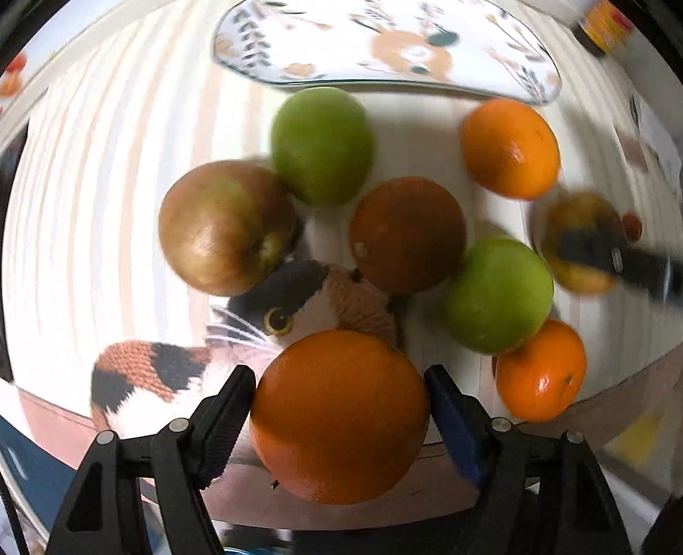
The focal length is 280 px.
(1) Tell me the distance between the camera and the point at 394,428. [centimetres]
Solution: 8.2 cm
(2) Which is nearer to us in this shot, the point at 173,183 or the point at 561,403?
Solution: the point at 561,403
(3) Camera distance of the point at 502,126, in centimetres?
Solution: 12.2 cm
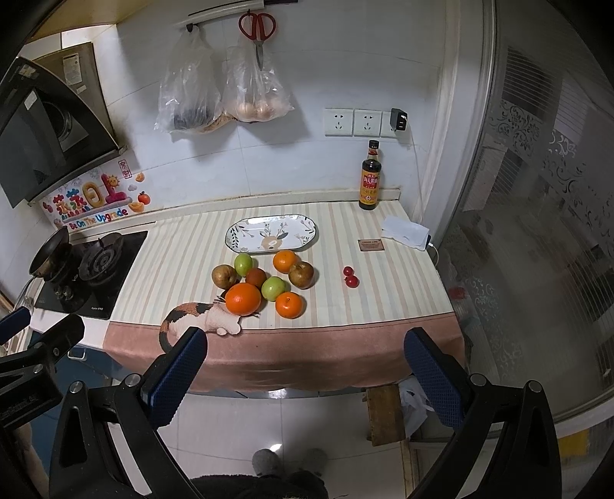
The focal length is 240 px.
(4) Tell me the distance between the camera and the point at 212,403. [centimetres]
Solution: 105.3 cm
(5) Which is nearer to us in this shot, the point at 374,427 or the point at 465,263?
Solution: the point at 465,263
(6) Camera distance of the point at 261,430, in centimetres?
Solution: 96.4 cm
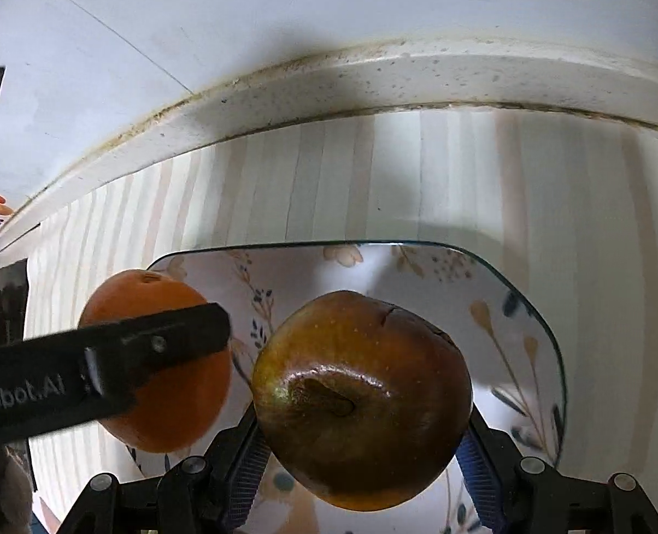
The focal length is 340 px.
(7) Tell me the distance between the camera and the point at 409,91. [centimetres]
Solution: 17.7 cm
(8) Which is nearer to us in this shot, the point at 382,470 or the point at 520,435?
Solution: the point at 382,470
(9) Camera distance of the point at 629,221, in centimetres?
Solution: 12.6 cm
